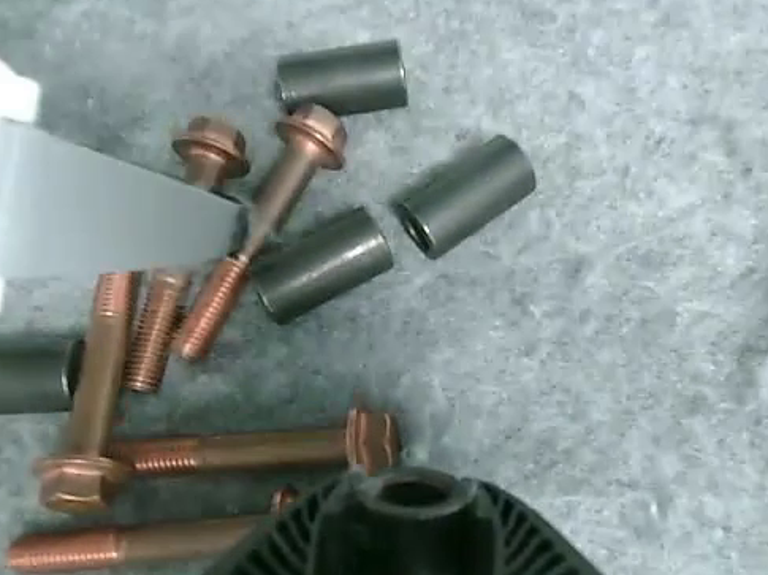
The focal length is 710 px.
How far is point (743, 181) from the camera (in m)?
0.193
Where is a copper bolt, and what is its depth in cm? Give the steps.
Position in the image: (368, 445)
Opposite edges: (113, 441), (398, 441)
Apparent size = 398 - 113 = 285 px
True size ≈ 6.7 cm
Depth = focal length × true size / apparent size = 710 × 6.7 / 285 = 16.7 cm
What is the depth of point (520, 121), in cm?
20.1
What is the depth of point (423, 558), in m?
0.112
